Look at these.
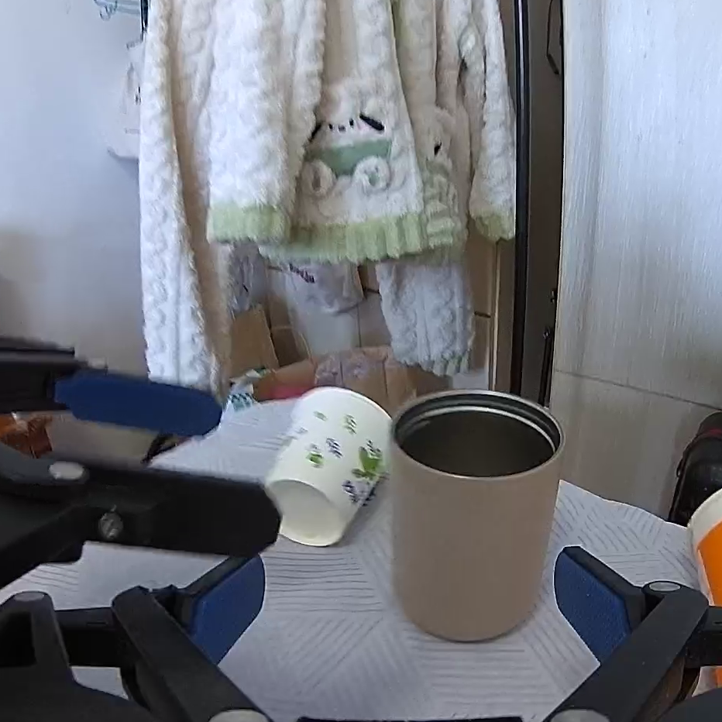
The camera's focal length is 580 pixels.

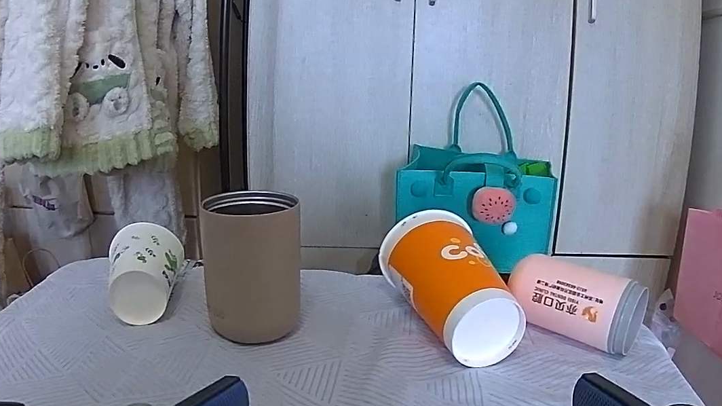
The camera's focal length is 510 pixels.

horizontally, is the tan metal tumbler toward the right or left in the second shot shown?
left
